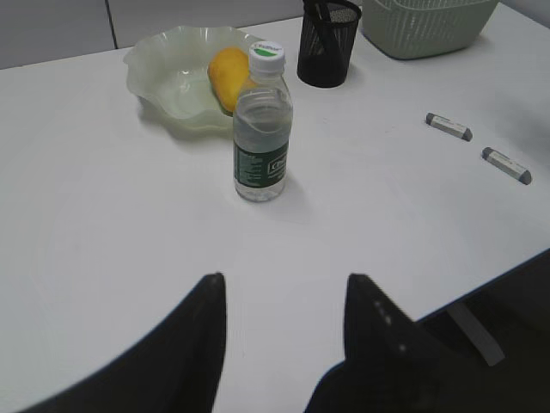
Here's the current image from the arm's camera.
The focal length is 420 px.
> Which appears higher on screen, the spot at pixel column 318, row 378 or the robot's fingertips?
The robot's fingertips are higher in the picture.
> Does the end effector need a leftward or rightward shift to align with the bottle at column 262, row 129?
To reach the bottle at column 262, row 129, the hand has to go left.
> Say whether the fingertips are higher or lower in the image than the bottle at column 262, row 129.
The fingertips are lower in the image.
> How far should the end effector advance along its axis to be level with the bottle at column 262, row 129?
The approach depth from the fingertips to the bottle at column 262, row 129 is about 11.3 inches.
